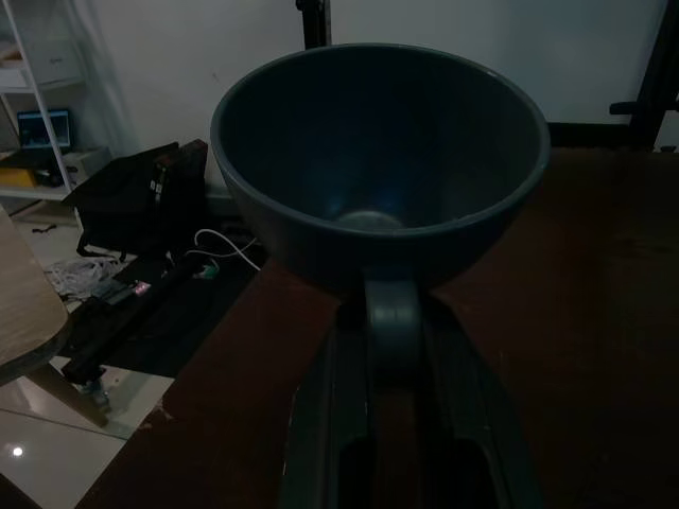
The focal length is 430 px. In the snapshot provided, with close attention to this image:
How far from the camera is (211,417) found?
0.228 meters

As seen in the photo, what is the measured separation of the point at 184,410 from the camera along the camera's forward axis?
23.2cm

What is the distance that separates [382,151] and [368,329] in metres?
0.099

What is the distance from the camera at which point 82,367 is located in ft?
3.531

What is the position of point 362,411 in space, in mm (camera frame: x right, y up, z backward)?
(4, -26, -70)

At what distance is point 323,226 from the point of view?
0.289 ft

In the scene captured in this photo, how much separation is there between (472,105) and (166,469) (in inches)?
8.09

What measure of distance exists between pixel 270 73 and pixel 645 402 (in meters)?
0.242

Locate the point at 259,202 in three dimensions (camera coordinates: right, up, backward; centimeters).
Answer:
(-1.7, 1.0, -9.3)

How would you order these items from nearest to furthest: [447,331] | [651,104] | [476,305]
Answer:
1. [447,331]
2. [476,305]
3. [651,104]

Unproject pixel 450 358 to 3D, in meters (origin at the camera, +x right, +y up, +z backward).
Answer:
(0.021, -0.021, -0.081)

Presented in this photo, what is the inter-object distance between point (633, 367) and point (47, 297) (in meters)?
0.377

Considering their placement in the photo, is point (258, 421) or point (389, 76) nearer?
point (389, 76)

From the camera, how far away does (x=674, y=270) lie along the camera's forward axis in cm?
32.4

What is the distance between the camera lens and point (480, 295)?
30.6 cm

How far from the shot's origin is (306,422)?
0.070m

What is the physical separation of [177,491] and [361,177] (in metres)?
0.161

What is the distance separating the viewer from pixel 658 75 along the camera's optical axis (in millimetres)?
1033

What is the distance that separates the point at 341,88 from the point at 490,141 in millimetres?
55

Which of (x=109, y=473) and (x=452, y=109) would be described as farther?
(x=109, y=473)

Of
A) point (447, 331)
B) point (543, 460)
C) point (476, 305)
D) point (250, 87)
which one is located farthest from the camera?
point (476, 305)

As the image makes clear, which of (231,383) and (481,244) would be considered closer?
(481,244)

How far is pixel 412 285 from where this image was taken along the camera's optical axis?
0.090 meters
